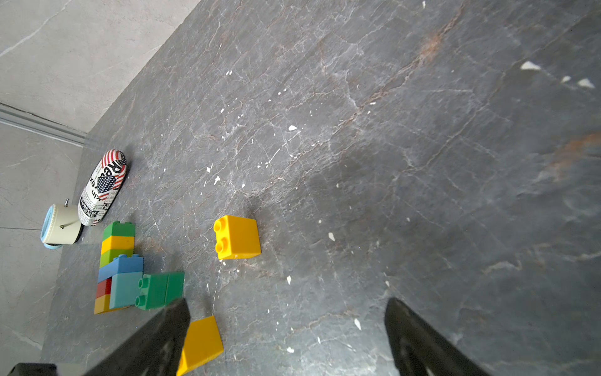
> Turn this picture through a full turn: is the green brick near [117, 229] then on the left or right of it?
Left
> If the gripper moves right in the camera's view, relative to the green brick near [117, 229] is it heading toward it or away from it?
Away from it
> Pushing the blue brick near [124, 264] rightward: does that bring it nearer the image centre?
Yes
